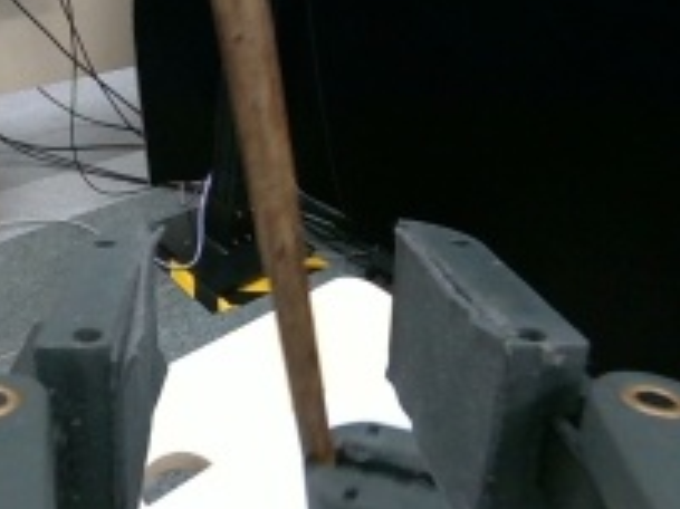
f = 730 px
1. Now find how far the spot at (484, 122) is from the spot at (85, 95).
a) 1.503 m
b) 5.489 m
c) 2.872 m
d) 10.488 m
a) 1.503 m
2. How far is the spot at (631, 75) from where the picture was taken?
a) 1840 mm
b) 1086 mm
b) 1086 mm
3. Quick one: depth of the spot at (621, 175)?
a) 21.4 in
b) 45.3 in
b) 45.3 in
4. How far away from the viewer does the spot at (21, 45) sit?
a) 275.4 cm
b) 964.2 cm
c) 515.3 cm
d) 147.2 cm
d) 147.2 cm
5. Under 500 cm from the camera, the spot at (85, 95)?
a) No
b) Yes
b) Yes
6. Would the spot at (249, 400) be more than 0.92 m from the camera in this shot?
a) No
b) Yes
a) No
